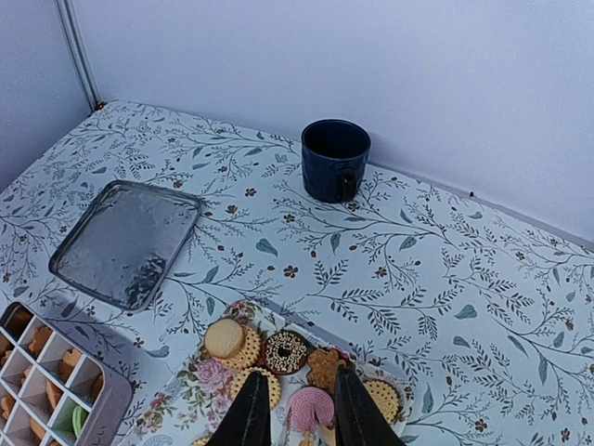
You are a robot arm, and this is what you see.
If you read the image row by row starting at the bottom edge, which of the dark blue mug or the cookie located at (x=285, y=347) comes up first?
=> the cookie
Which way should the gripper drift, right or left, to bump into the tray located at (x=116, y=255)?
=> left
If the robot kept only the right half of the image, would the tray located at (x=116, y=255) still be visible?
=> no
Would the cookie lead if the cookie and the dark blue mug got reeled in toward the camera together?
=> yes
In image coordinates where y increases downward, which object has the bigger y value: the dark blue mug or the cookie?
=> the cookie
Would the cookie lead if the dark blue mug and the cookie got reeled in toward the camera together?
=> yes
